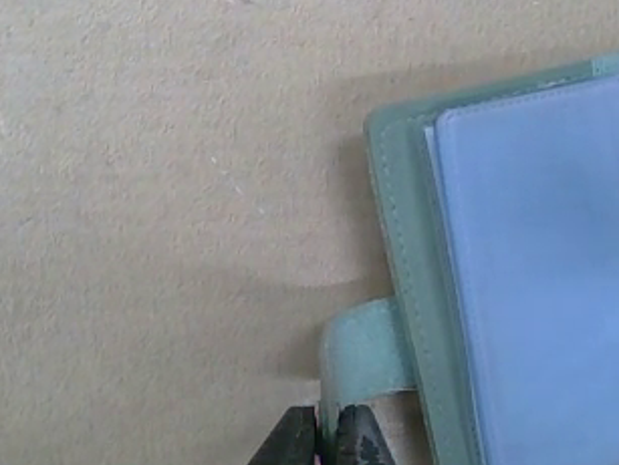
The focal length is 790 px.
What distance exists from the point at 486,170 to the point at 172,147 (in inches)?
2.63

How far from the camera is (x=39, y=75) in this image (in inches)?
6.37

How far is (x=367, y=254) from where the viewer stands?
0.179 m

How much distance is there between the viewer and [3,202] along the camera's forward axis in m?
0.162

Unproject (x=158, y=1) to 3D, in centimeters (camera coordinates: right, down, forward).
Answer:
(-3.0, -4.7, 16.5)

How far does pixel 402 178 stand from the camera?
16.8 centimetres

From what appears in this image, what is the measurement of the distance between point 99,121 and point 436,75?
74 mm

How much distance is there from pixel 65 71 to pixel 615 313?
0.434ft

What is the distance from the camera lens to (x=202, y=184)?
0.558 feet

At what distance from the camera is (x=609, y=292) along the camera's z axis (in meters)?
0.179

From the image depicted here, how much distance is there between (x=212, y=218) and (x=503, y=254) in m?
0.064

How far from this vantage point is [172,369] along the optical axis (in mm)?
172

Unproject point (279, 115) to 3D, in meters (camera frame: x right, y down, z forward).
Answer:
(-0.006, -0.025, 0.172)

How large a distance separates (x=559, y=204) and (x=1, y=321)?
0.122 meters

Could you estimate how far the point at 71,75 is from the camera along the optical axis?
163mm

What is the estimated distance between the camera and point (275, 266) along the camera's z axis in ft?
0.573

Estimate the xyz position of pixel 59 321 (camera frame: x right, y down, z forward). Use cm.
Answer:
(-5.2, 1.9, 16.6)

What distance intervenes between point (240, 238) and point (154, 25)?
47mm
